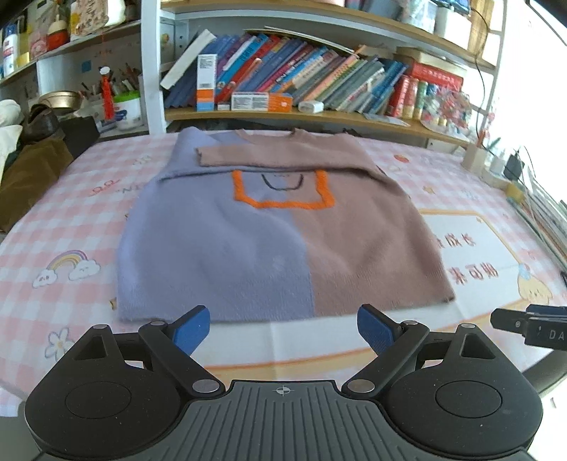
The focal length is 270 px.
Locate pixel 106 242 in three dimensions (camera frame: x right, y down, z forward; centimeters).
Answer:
(-21.6, -0.3, 26.9)

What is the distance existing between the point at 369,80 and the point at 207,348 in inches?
28.28

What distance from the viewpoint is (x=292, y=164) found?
402mm

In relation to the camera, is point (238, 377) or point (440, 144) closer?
point (238, 377)

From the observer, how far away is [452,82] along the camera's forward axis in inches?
23.22

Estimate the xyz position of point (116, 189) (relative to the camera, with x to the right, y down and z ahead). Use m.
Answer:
(-0.271, -0.089, 0.357)

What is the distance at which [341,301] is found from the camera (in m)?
0.232

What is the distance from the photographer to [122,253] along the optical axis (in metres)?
0.239

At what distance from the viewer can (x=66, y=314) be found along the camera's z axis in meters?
0.190

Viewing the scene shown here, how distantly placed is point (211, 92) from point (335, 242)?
0.487m

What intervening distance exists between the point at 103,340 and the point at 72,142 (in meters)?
0.629

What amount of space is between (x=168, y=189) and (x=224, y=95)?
0.375 m

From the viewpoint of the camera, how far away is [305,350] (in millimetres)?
200

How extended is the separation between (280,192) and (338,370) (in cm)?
24.4

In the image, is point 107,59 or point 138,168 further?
point 107,59

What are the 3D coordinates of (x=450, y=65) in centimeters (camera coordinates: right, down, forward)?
(49.8, -53.8, 54.1)

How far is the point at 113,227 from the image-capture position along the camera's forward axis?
29.0 centimetres

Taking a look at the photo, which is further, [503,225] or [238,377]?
[503,225]

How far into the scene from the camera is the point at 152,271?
0.231 metres

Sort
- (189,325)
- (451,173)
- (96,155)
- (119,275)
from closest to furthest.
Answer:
(189,325) → (119,275) → (96,155) → (451,173)

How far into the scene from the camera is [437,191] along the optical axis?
43.8 cm

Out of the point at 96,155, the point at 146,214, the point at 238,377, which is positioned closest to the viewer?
the point at 238,377

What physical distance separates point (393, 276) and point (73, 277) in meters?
0.349
